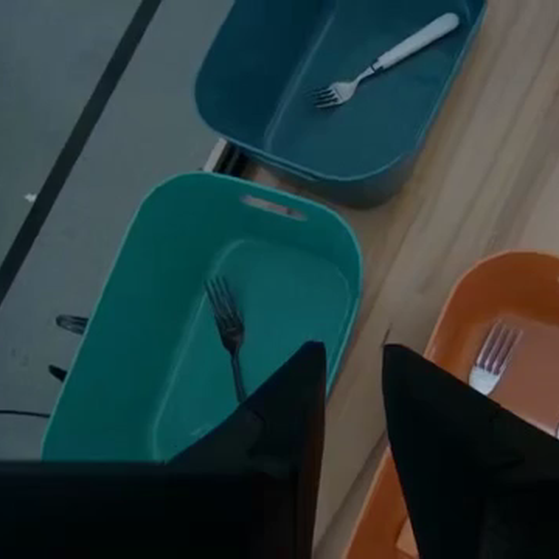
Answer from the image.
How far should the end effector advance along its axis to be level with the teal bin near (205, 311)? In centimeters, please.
35 centimeters
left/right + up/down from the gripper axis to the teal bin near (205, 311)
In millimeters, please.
118 millimeters left; 133 millimeters down
